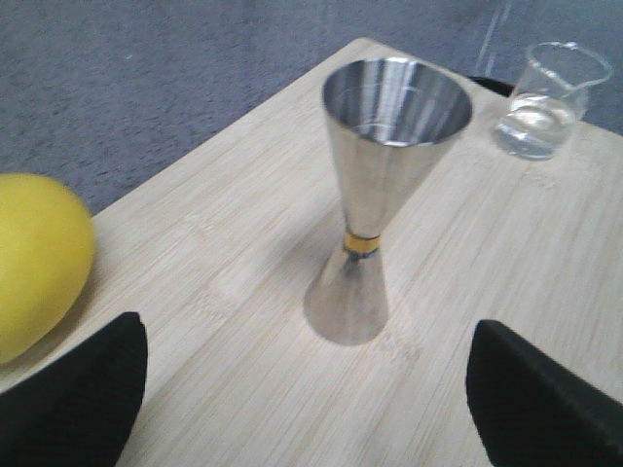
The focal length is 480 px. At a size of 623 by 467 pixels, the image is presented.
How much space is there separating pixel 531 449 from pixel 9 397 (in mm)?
86

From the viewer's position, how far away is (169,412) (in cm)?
18.8

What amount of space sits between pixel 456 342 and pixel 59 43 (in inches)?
15.59

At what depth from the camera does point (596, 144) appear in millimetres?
338

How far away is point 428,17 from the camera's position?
503 millimetres

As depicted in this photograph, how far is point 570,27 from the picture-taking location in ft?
1.678

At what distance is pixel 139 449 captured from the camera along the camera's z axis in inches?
7.01

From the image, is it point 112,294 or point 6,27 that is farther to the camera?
point 6,27

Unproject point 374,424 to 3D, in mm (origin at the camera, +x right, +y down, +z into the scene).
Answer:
(25, 84, 192)

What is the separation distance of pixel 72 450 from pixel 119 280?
0.527 ft

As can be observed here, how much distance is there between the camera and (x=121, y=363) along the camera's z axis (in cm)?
9.4

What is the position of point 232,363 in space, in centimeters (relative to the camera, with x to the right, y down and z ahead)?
(-3.4, 6.3, 20.4)

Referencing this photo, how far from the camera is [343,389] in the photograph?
0.659 ft

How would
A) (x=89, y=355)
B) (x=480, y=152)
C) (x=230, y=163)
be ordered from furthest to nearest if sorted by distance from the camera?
(x=480, y=152)
(x=230, y=163)
(x=89, y=355)

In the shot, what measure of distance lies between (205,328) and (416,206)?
0.138 meters

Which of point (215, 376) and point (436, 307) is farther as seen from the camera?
point (436, 307)

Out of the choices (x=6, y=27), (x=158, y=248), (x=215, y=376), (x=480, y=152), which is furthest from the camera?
(x=6, y=27)

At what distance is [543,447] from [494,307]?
0.162m

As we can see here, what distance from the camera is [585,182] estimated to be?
0.308m

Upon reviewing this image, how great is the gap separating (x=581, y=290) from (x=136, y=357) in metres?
0.227

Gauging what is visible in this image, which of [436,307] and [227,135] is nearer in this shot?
[436,307]

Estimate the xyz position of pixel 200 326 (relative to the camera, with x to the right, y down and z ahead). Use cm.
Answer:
(-5.0, 5.0, 21.5)

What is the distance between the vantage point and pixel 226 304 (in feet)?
0.737
